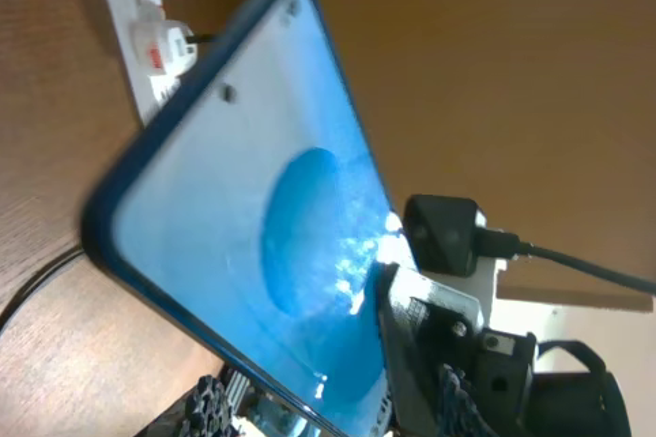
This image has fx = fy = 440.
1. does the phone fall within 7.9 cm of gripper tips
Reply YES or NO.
YES
